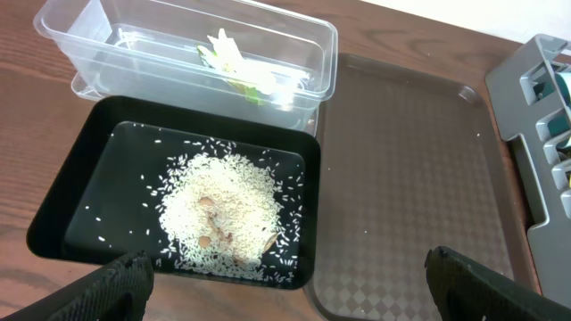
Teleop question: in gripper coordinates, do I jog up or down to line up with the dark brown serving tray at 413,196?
Move the gripper down.
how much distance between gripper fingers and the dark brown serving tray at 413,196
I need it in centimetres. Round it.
That's about 35 centimetres.
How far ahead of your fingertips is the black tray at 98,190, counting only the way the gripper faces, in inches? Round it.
Still 8 inches.
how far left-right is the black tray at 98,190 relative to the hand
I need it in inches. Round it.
From here, 8 inches left.
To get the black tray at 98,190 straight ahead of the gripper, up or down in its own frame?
Move the gripper down.
